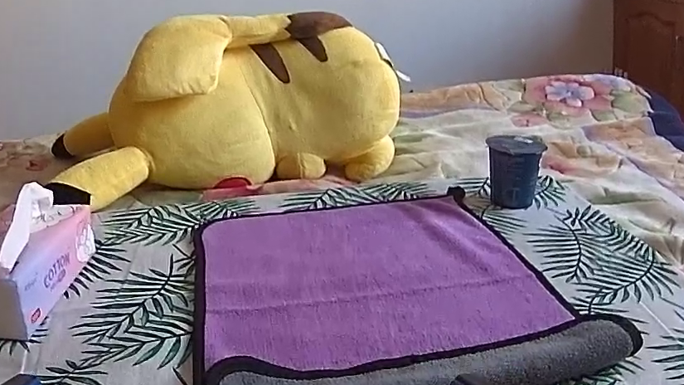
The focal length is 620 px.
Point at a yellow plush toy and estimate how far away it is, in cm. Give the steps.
Location: (214, 98)
Opposite edges: (213, 15), (230, 179)
Size in the image = √((230 − 213)² + (179 − 15)²) = 165 px
True size ≈ 20.9 cm
Depth = focal length × true size ÷ size in the image = 620 × 20.9 ÷ 165 = 78.5 cm
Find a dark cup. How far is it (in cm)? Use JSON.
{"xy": [514, 154], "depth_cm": 58.0}
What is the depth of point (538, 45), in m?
1.716
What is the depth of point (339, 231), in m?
0.570
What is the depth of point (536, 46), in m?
1.719
